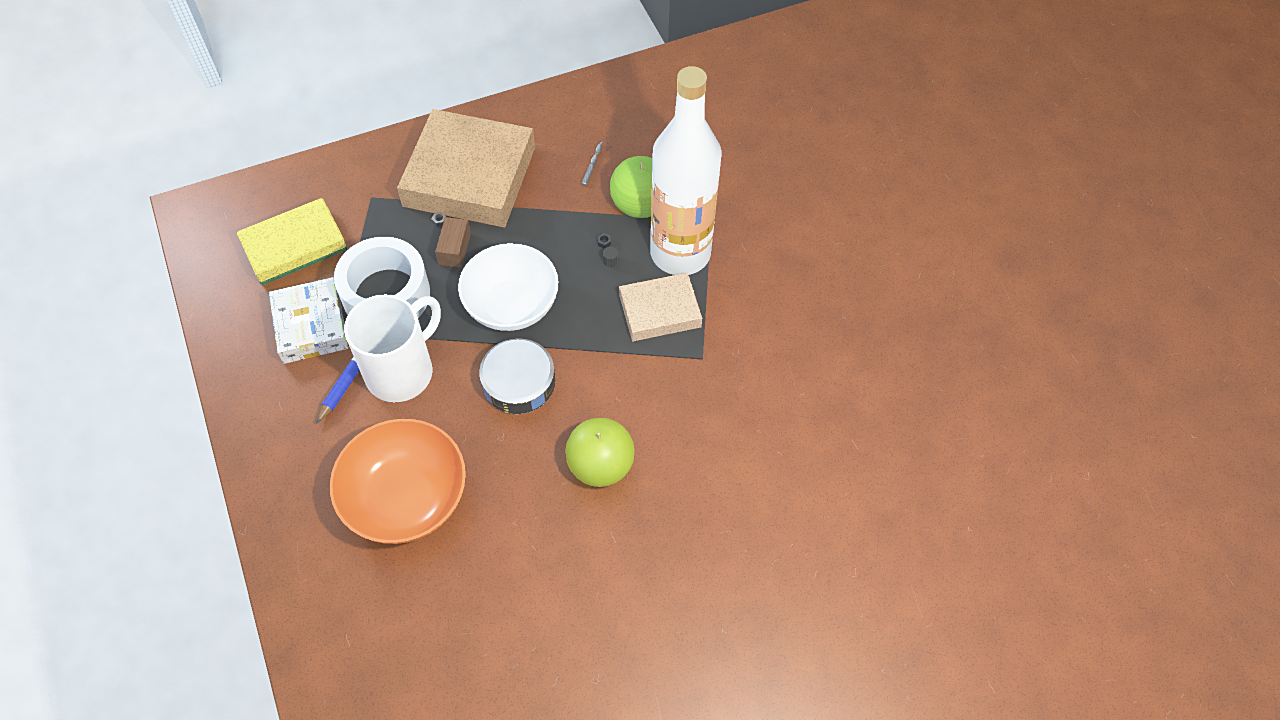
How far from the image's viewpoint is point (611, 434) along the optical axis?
1199 millimetres

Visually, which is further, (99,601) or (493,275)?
(99,601)

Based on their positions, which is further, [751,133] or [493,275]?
[751,133]

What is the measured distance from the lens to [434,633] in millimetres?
1159

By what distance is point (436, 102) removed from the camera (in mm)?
2555

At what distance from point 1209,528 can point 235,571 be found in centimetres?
156.2

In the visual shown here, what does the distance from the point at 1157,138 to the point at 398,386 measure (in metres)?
1.045

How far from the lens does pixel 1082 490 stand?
1.244 meters

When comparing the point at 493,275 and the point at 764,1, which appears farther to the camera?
the point at 764,1

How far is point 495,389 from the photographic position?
1263mm

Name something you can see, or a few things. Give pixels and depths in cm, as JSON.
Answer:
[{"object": "can", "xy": [517, 376], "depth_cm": 127.1}, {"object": "box", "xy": [660, 306], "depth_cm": 133.2}]

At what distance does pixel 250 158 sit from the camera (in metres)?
2.470

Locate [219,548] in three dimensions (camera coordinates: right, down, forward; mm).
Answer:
(-757, 339, 2020)

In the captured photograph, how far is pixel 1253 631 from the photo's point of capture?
3.826 ft

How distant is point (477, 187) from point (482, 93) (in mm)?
1248

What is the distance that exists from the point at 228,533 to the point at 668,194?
47.67 inches

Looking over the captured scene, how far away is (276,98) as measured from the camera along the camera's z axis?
8.393 ft

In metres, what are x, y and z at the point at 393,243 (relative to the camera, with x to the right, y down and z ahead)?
(-0.295, -0.139, 1.343)
